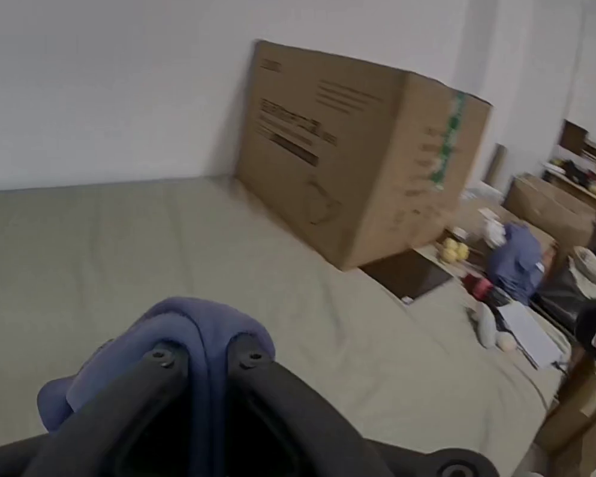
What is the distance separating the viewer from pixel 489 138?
2.297 metres

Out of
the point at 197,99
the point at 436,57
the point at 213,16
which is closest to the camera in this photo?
the point at 213,16

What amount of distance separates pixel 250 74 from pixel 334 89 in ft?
1.332

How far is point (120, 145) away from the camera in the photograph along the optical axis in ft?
2.975

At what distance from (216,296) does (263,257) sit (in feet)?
0.629

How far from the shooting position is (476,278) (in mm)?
943

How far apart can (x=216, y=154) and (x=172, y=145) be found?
17.6cm

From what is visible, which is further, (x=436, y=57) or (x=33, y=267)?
(x=436, y=57)

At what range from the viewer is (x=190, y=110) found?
995 millimetres

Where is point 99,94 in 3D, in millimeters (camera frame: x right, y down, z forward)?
(-549, -405, 779)

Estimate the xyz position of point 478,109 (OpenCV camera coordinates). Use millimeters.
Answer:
(566, -356, 905)

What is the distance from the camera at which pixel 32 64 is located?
60.8 centimetres

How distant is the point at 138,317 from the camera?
21.42 inches

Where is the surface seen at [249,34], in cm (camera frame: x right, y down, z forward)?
(-13.1, -66.5, 97.0)

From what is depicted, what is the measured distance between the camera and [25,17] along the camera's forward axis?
1.728ft

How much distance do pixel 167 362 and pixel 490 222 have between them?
1253mm

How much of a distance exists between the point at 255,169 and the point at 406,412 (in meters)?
0.852

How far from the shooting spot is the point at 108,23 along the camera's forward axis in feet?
2.240

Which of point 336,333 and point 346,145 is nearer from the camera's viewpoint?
point 336,333

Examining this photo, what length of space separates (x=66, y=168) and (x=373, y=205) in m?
0.864

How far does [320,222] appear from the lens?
0.909 meters

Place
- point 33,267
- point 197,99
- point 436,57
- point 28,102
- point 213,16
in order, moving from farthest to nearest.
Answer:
point 436,57 → point 197,99 → point 213,16 → point 28,102 → point 33,267

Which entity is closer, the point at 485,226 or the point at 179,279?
the point at 179,279
